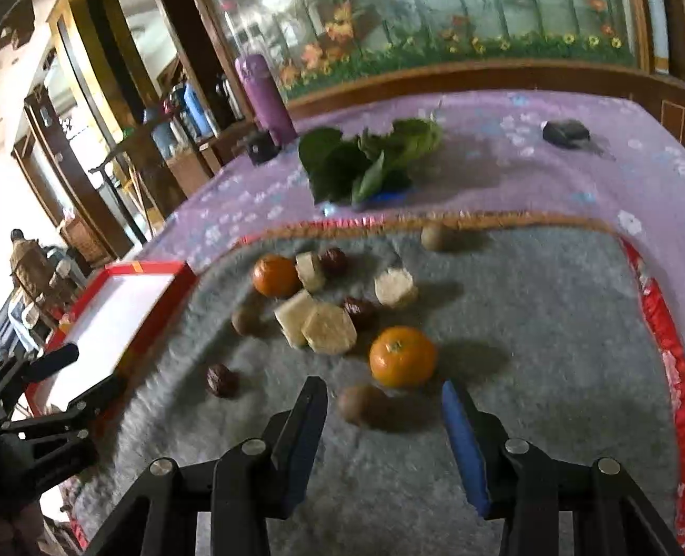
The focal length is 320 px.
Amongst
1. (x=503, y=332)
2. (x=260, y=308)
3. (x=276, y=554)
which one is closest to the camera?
(x=276, y=554)

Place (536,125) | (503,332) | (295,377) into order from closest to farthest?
(503,332)
(295,377)
(536,125)

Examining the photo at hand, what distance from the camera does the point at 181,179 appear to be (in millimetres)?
1616

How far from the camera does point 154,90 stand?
1.721 m

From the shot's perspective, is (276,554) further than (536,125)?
No

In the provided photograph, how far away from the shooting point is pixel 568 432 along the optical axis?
0.109m

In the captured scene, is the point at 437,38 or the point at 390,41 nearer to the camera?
the point at 437,38

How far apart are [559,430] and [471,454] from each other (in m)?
0.080

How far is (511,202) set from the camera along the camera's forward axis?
247mm

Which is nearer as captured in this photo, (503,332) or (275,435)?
(275,435)

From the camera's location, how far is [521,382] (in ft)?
0.453

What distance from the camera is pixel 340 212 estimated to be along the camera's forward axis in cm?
32.1

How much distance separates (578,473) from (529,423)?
0.240ft

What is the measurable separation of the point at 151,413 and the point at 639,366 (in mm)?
321

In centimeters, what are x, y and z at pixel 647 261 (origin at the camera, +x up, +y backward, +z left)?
(1.7, -15.2, -21.2)

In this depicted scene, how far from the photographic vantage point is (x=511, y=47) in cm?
87.5

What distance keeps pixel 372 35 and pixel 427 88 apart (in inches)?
13.46

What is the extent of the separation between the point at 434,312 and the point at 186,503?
166 millimetres

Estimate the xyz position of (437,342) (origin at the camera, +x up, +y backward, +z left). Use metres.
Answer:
(-0.037, -0.175, -0.054)

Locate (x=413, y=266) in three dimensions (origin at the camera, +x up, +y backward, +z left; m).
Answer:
(0.009, -0.226, -0.050)

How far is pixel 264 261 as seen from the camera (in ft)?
0.794

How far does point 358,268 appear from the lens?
0.243 metres

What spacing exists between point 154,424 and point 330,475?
148 millimetres
